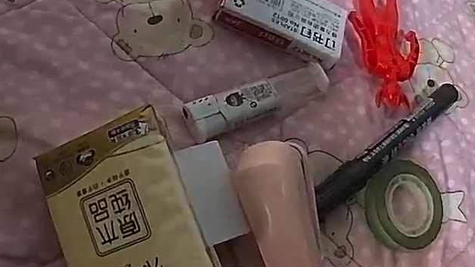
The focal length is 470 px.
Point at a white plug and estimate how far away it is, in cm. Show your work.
Pixel: (215, 194)
Edge pixels: (196, 145), (227, 240)
Size in the image = √((227 - 196)² + (240 - 145)²) = 100 px
True size ≈ 4.1 cm
Distance from the camera = focal length · true size / size in the image = 470 · 4.1 / 100 = 19.3 cm
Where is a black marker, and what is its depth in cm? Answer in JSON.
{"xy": [390, 144], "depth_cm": 23.1}
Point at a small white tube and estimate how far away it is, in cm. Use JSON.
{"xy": [253, 101], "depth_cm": 22.0}
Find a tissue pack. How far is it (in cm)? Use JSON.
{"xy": [122, 212], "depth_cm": 16.3}
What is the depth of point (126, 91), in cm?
21.5
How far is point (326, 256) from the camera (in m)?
0.22
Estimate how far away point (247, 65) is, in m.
0.24
